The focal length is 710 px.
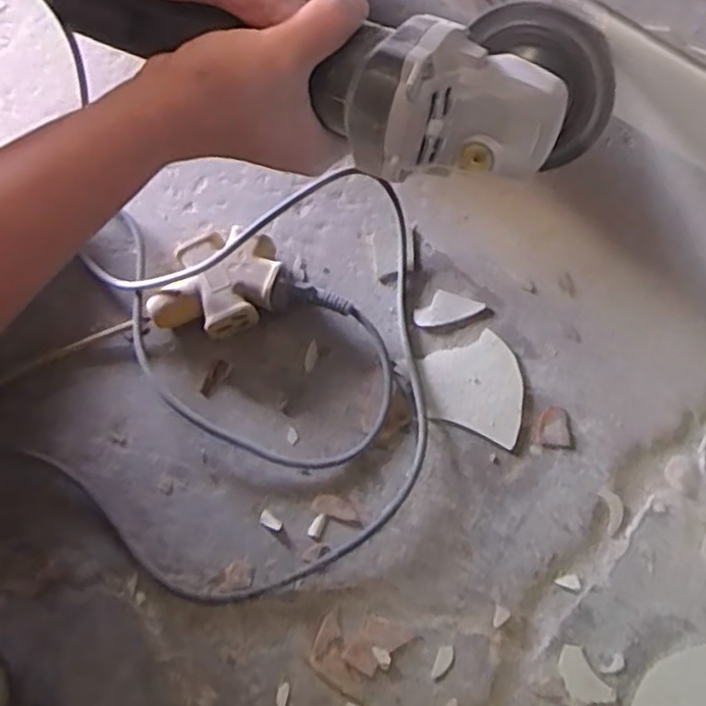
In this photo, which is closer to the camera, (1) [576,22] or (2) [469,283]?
(1) [576,22]

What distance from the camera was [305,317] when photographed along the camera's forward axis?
60.7cm

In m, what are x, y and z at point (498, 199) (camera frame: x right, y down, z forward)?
(0.135, -0.145, 0.645)

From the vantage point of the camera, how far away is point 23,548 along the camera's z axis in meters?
0.560

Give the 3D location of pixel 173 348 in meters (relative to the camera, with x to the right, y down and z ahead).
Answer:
(-0.154, -0.006, 0.611)

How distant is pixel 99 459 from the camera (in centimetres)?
58.0

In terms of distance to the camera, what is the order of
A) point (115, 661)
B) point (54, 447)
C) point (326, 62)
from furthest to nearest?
point (54, 447) → point (115, 661) → point (326, 62)

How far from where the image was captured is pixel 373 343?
23.34 inches

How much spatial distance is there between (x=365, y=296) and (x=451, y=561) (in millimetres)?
229

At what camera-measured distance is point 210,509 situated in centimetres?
56.5

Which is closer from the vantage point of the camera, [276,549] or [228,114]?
[228,114]

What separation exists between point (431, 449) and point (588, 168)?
298 mm

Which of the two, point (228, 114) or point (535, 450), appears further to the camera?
point (535, 450)

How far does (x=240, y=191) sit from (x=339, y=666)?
41.3 centimetres

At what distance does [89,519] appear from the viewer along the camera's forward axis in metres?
0.562

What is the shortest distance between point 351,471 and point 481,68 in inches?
13.44

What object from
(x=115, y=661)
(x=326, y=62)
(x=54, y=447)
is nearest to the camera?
(x=326, y=62)

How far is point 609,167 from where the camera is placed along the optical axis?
632 mm

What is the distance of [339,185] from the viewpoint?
2.163 feet

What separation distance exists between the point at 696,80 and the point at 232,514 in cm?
43.3

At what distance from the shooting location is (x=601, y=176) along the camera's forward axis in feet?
2.069

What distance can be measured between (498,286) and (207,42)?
365 mm

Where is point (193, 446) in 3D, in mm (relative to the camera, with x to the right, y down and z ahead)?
(-130, 74, 581)
